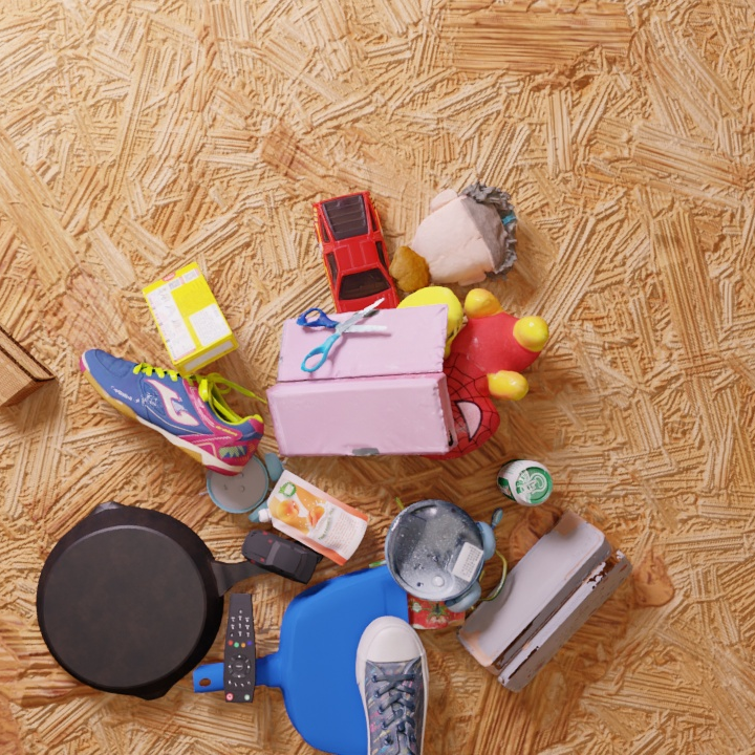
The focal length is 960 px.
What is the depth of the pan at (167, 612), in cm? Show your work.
Edges: (38, 577), (311, 577)
Actual span ≈ 32.9 cm
Span in the image = 311 - 38 = 273 px
Depth = focal length · actual span / span in the image = 960 · 32.9 / 273 = 115.7 cm
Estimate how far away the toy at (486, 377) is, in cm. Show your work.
Edges: (487, 290), (431, 458)
Actual span ≈ 21.3 cm
Span in the image = √((487 - 431)² + (458 - 290)²) = 177 px
Depth = focal length · actual span / span in the image = 960 · 21.3 / 177 = 115.5 cm
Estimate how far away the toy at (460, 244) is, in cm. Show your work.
Edges: (393, 257), (516, 257)
Actual span ≈ 15.0 cm
Span in the image = 516 - 393 = 123 px
Depth = focal length · actual span / span in the image = 960 · 15.0 / 123 = 117.1 cm
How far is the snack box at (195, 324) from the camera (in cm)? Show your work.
Edges: (166, 276), (211, 363)
Actual span ≈ 11.5 cm
Span in the image = √((211 - 166)² + (363 - 276)²) = 98 px
Depth = focal length · actual span / span in the image = 960 · 11.5 / 98 = 112.7 cm
